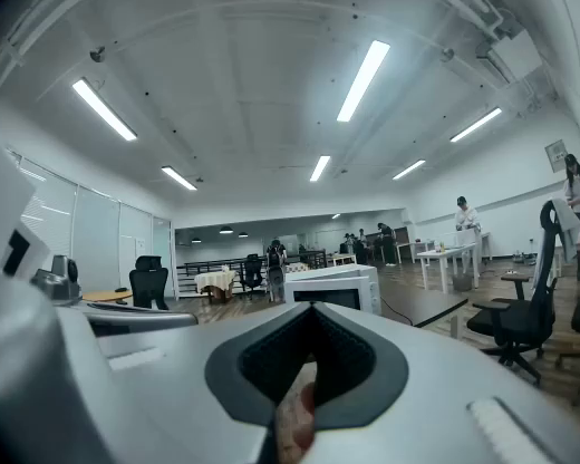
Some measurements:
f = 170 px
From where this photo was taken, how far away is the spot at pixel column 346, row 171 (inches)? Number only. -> 151.3
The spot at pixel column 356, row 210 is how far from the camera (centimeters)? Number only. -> 534.1
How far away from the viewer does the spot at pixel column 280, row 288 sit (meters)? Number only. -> 3.506
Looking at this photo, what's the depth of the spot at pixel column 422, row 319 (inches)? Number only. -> 22.5
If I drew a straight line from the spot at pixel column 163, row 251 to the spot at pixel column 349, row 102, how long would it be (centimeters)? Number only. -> 607.5
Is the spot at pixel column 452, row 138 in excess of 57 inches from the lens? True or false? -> true
